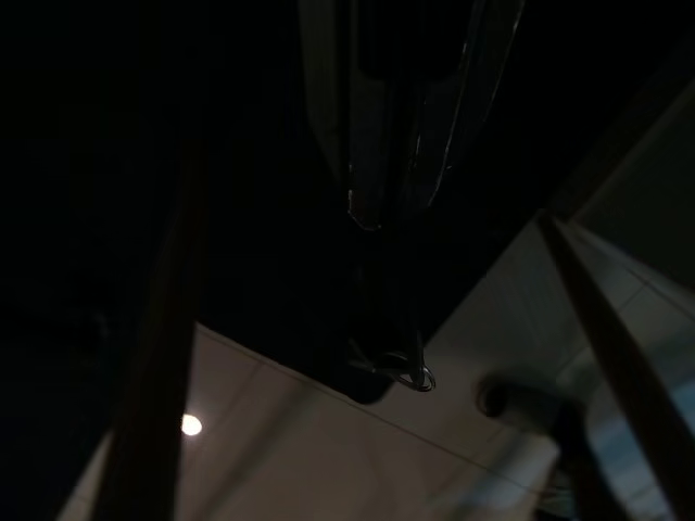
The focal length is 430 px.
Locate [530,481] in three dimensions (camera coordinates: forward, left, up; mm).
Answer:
(1086, -463, -537)

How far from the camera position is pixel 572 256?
0.733m

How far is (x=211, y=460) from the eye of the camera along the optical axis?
1008mm

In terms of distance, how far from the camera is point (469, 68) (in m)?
0.065

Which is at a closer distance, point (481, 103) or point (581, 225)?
point (481, 103)

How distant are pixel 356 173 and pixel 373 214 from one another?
13 mm

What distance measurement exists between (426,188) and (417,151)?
0.45 inches

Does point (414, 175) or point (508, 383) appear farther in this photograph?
point (508, 383)

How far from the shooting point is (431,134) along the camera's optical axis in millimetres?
73

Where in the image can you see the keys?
[397, 369]

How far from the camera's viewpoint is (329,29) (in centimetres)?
6.2

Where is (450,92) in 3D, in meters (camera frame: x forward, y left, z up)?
(0.066, -0.016, 0.027)

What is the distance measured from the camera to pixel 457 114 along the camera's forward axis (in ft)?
0.229

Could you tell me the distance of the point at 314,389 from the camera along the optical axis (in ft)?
3.049

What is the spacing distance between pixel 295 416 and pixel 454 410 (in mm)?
359

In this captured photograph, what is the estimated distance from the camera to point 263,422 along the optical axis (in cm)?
96.5

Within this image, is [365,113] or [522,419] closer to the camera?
[365,113]

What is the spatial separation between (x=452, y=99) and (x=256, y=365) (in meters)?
0.883
